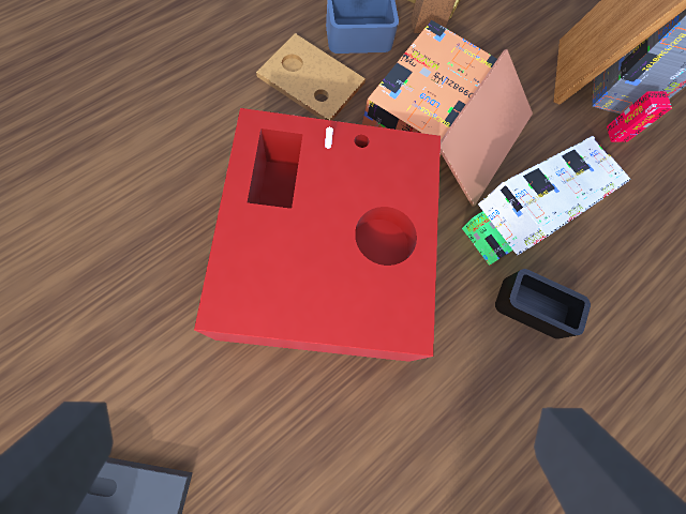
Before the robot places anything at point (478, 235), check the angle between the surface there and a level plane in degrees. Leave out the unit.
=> 89
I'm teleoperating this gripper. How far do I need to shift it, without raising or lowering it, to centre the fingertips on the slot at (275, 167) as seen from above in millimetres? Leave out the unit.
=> 187
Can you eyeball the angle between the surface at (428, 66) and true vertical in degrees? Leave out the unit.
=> 90
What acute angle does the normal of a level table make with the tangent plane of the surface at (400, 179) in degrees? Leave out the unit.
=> 90
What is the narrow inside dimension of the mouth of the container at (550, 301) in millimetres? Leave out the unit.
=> 30
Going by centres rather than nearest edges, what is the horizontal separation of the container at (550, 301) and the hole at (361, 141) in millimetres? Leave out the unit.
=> 226
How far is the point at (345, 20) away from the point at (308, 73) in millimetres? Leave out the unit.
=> 94
